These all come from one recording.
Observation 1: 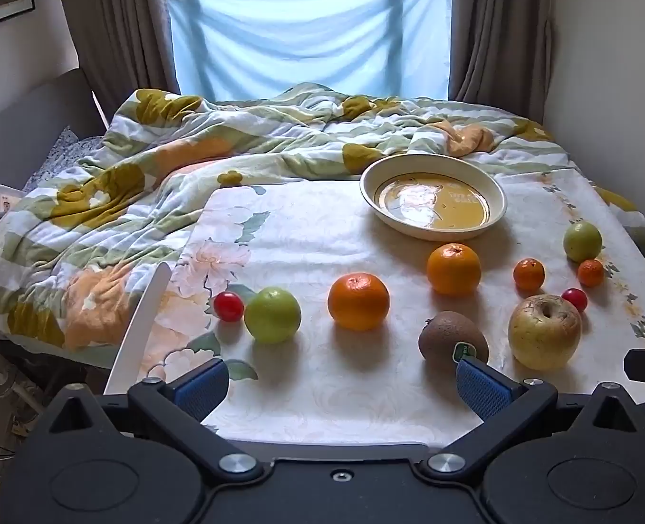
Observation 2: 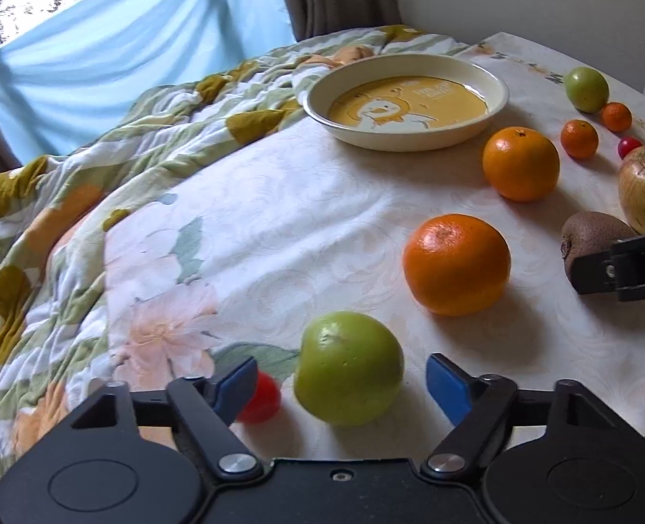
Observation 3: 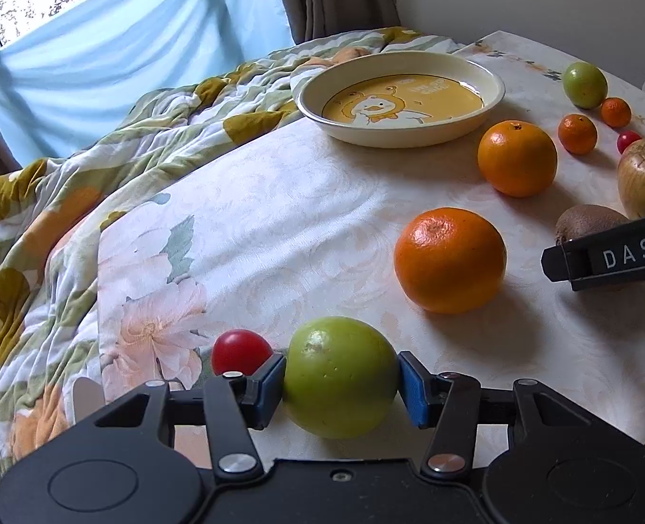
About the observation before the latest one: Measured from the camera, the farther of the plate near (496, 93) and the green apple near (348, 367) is the plate.
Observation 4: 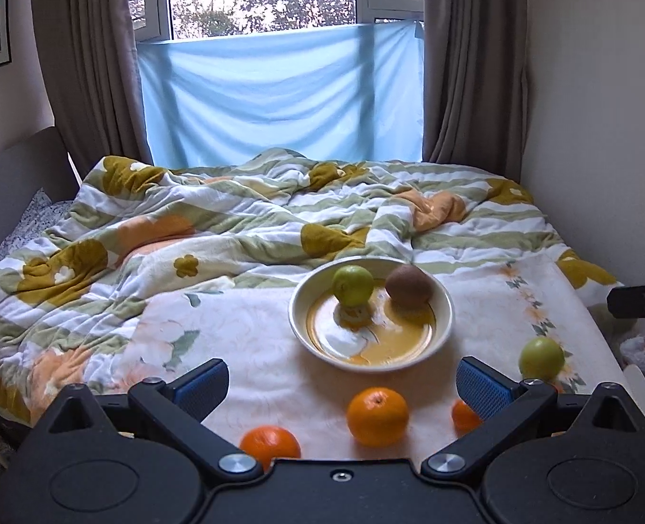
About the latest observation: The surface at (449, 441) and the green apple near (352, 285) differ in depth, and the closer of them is the surface at (449, 441).
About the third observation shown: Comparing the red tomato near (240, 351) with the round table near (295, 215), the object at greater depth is the round table.
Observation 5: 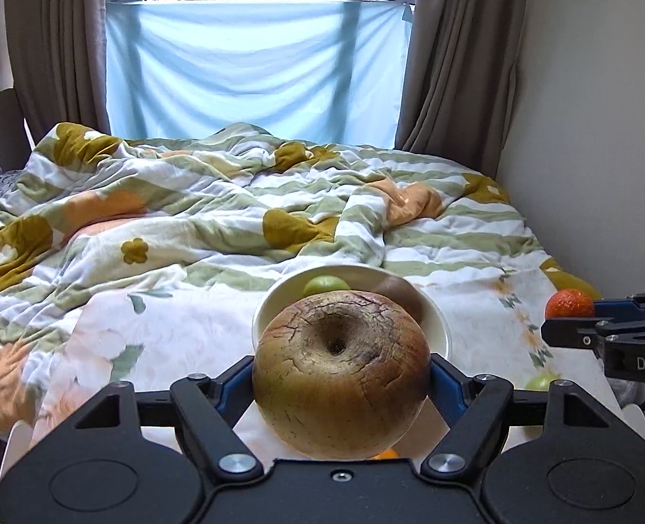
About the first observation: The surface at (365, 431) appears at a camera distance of 0.26 m.
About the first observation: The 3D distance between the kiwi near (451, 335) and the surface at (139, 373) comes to 0.29 m.
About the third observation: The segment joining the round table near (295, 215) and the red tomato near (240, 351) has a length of 0.12 m.
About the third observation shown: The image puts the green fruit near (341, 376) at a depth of 0.12 m.
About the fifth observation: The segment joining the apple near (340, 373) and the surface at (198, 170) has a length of 0.93 m.
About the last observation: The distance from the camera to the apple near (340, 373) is 0.11 m.
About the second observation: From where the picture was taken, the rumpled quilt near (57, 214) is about 0.65 m away.
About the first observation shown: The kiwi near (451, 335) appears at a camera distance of 0.27 m.
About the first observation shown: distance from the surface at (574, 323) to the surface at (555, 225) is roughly 0.25 m
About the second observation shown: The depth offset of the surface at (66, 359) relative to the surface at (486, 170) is 0.25 m.
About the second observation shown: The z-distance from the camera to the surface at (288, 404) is 0.17 m.
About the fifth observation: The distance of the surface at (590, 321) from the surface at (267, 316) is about 0.29 m.
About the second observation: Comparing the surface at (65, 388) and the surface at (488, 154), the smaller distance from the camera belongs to the surface at (488, 154).
